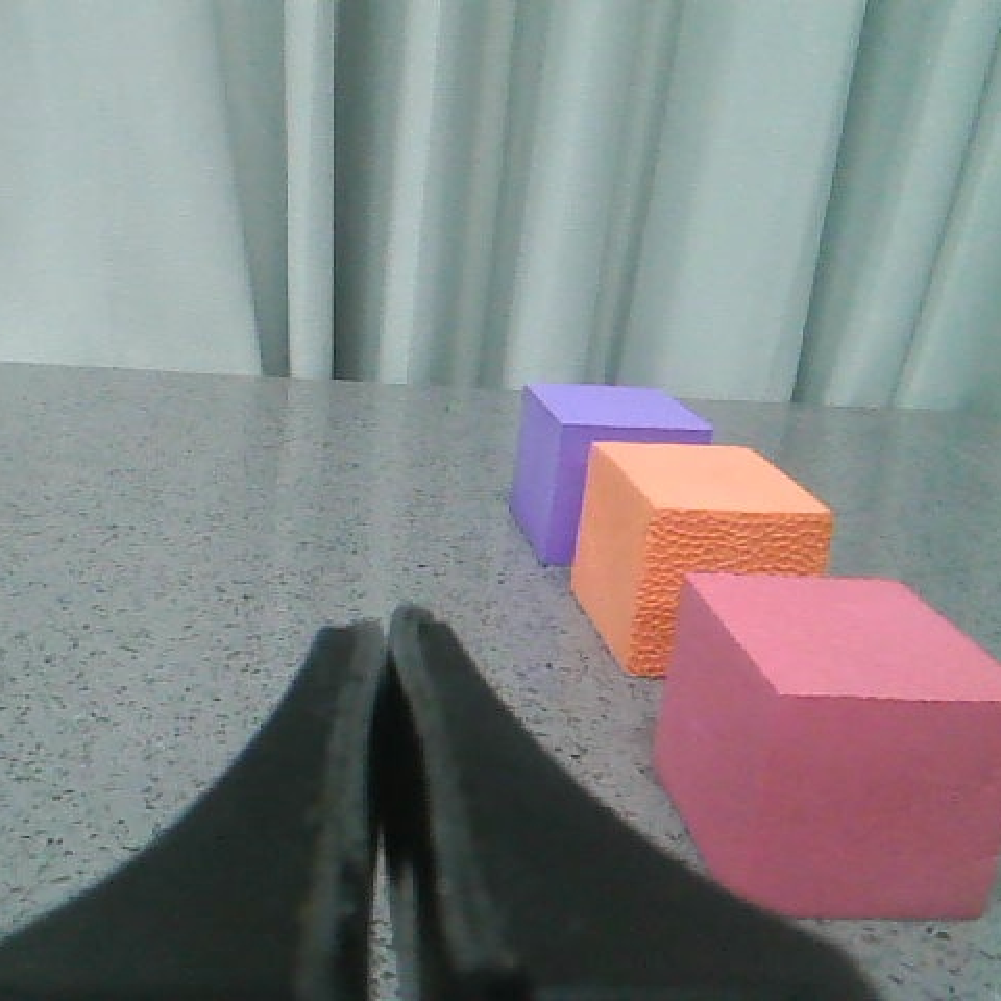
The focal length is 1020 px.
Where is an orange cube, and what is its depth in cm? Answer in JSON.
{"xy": [674, 511], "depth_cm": 31.3}
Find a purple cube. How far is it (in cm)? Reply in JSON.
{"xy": [568, 416], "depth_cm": 40.2}
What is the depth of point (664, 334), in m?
0.68
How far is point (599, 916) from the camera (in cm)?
6.3
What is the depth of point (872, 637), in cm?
24.3
